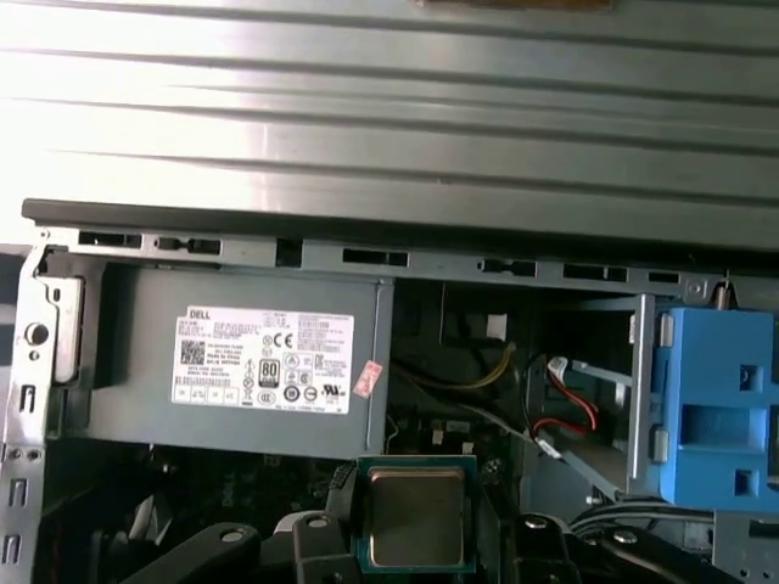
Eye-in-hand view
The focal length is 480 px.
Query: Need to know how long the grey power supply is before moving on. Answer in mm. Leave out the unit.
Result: 121
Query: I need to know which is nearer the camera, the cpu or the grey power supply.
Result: cpu
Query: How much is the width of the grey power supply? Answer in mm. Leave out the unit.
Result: 76
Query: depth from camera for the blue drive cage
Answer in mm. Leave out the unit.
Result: 199
